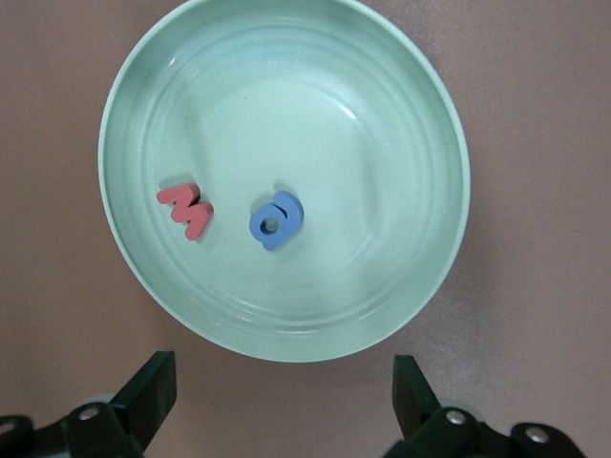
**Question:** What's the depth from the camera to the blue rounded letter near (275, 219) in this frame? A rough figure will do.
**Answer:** 0.22 m

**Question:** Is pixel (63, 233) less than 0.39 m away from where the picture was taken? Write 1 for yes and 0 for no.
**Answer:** 1

